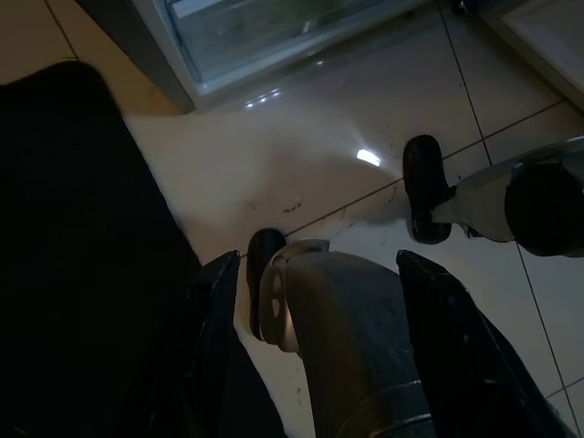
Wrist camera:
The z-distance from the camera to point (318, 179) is 24.6 inches.
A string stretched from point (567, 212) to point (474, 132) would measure 15.8 inches.
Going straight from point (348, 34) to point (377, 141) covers 7.1 inches.
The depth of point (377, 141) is 25.0 inches.
